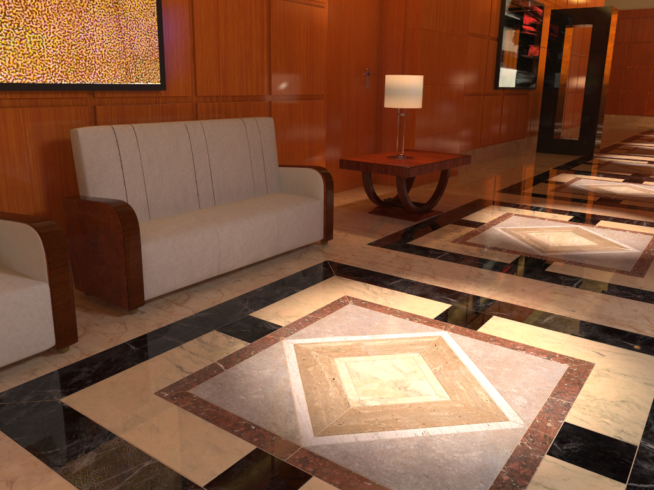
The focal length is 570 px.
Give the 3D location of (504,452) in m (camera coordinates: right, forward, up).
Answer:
(0.60, 1.90, -0.77)

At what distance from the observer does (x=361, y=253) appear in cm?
409

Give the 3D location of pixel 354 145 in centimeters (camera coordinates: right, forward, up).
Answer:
(32, 648, 88)

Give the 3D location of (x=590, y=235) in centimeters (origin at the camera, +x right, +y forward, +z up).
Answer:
(218, 469, -11)

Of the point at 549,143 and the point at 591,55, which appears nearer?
the point at 591,55

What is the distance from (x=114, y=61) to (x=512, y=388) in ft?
9.33

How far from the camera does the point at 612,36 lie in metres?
9.68

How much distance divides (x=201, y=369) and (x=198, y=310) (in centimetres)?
65

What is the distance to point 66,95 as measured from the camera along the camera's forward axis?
3.26 m

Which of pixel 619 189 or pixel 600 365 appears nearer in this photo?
pixel 600 365

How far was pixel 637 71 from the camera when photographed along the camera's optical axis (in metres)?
19.3

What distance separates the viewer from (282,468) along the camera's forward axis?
1.81 m

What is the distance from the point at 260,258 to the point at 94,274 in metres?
1.04

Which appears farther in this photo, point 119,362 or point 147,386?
point 119,362

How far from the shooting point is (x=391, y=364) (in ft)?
8.15

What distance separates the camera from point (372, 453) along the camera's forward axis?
1.88 metres

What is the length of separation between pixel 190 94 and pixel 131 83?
518mm

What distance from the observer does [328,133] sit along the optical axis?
6.03 meters

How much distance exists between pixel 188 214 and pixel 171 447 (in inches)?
69.7

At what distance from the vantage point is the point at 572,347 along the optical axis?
268cm

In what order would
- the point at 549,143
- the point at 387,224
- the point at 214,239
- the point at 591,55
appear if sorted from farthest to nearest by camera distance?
the point at 549,143 > the point at 591,55 > the point at 387,224 > the point at 214,239

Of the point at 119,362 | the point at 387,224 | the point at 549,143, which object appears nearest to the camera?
the point at 119,362

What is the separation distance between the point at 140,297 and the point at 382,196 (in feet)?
12.0
